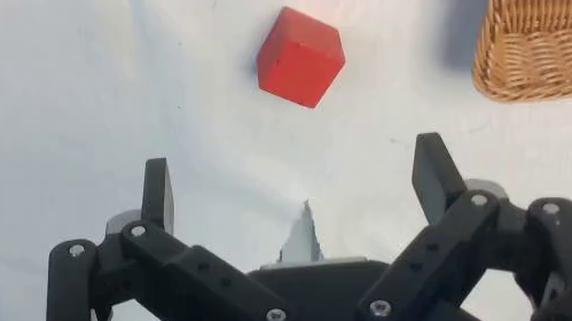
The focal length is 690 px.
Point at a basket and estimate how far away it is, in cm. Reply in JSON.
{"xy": [529, 32], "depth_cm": 55.7}
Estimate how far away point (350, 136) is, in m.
0.646
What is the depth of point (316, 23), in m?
0.555
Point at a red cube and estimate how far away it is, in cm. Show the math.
Position in the image: (299, 56)
Opposite edges: (283, 98), (318, 19)
Size in the image = √((318 − 283)² + (98 − 19)²) = 86 px
Actual size ≈ 6.7 cm
Distance from the camera = focal length × actual size / size in the image = 690 × 6.7 / 86 = 53.8 cm
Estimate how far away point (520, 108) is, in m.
0.620
